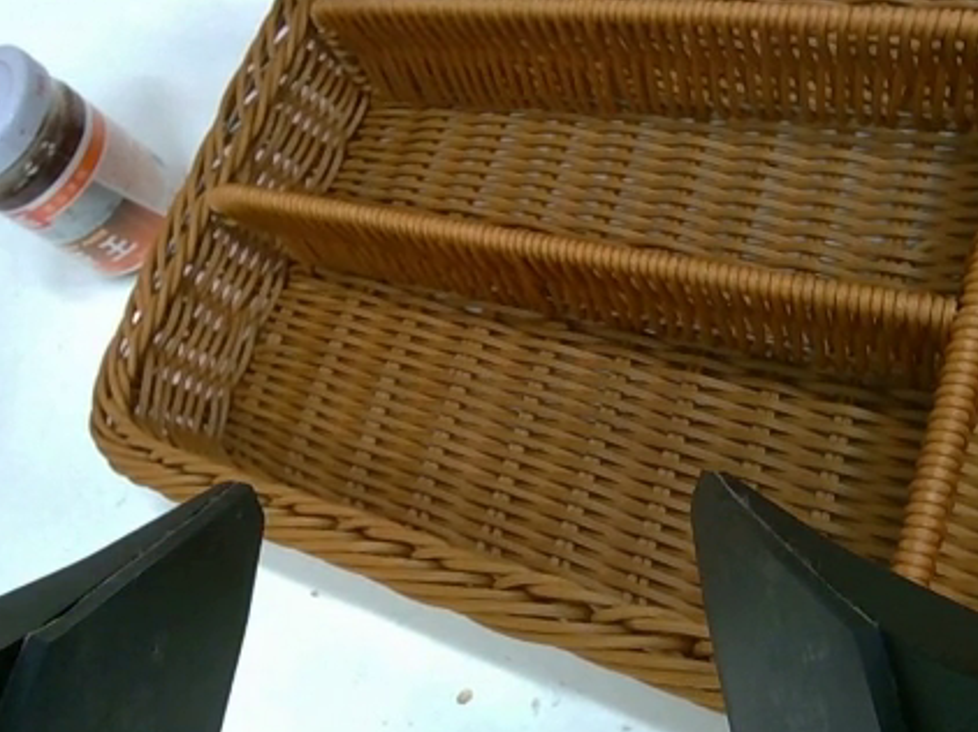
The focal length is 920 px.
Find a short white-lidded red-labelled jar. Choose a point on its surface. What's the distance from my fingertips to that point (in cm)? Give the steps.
Where the fingertips would meet: pixel (474, 499), depth ≈ 14.9 cm
Short white-lidded red-labelled jar: pixel (8, 130), depth ≈ 35.1 cm
Forward = object depth - fingertip depth = 35.1 - 14.9 = 20.2 cm
Right of the fingertips ≈ -18.8 cm
Down from the fingertips ≈ -11.7 cm
Distance = √(forward² + right² + down²) = √(20.2² + (-18.8)² + (-11.7)²) = 30.0 cm
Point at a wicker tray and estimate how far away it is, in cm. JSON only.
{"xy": [626, 147], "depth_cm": 33.1}
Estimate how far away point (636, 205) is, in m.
0.321
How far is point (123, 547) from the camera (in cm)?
11.1
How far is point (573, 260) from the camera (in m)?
0.262
